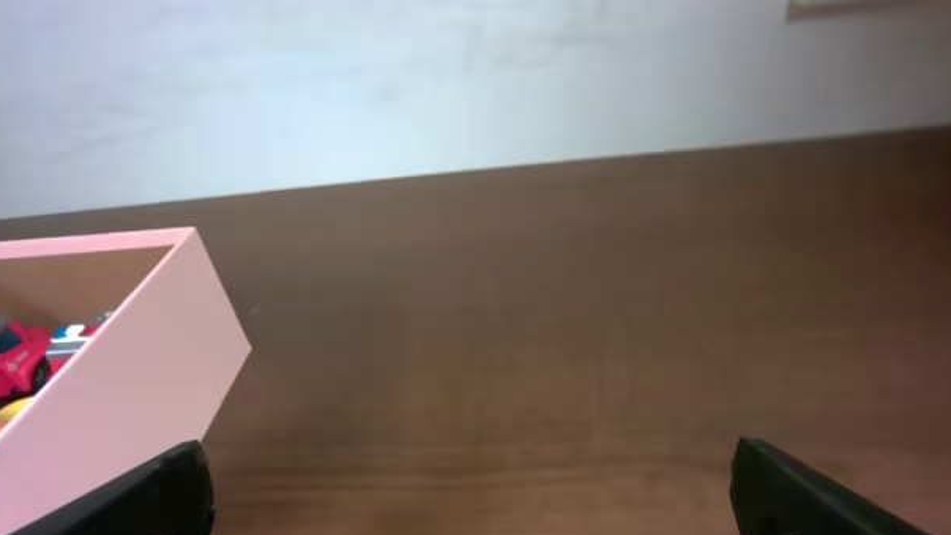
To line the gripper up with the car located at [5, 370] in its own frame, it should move 0.287 metres left and 0.112 metres down.
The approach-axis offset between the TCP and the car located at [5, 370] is 0.194 metres.
